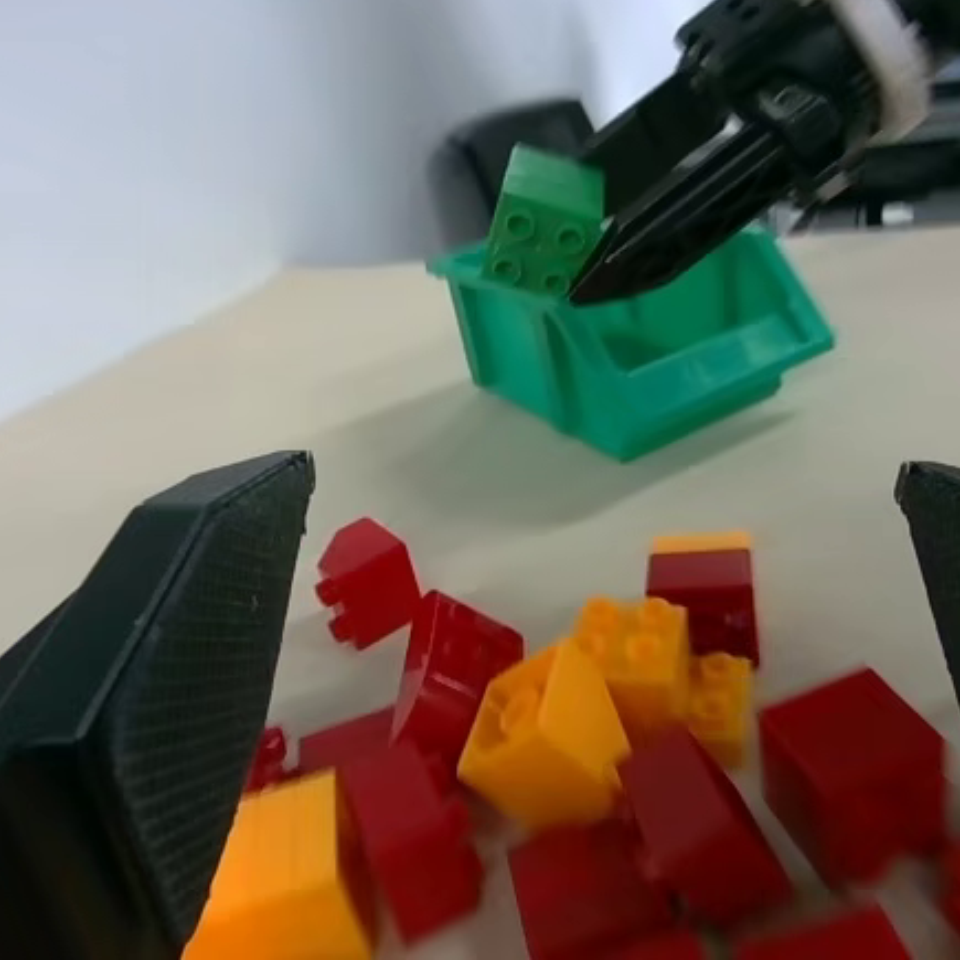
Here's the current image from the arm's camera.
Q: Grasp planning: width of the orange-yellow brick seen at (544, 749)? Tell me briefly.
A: About 0.035 metres, judging by the image.
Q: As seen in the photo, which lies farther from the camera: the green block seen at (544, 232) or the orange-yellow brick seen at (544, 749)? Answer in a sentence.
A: The green block is deeper.
